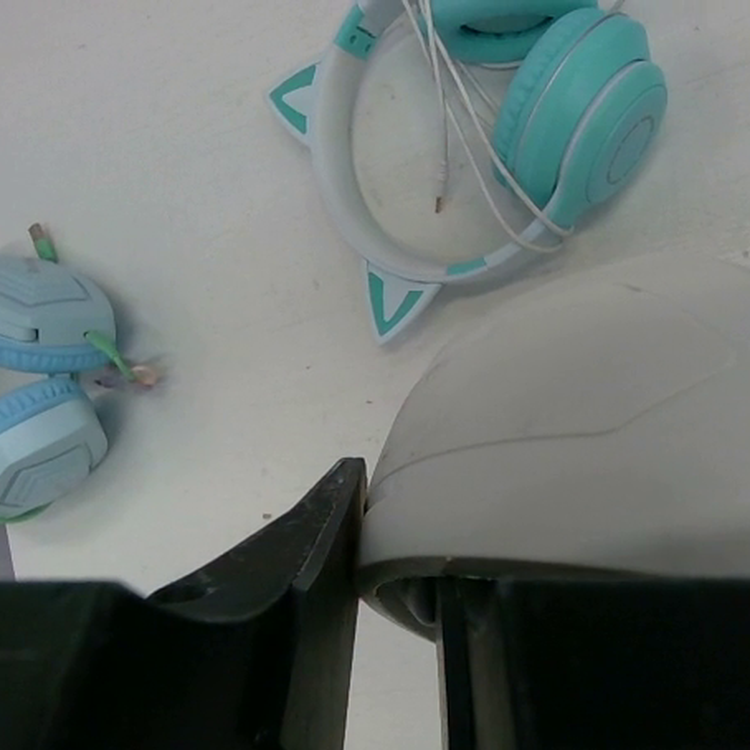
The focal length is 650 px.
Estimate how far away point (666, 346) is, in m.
0.072
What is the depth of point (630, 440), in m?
0.068
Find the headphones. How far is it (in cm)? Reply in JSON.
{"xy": [583, 108], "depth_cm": 27.1}
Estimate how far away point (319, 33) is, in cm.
39.8
